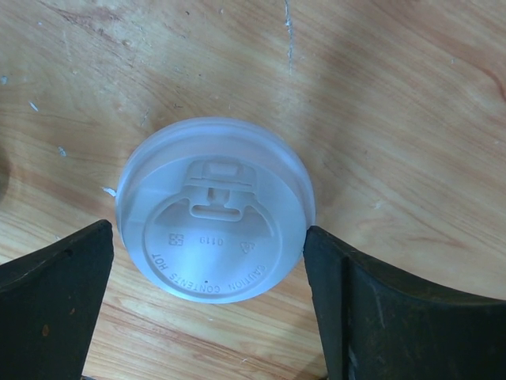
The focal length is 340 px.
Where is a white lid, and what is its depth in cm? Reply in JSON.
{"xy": [216, 199], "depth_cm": 12.7}
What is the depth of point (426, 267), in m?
0.168
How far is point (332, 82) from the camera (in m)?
0.130
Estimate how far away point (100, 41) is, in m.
0.126
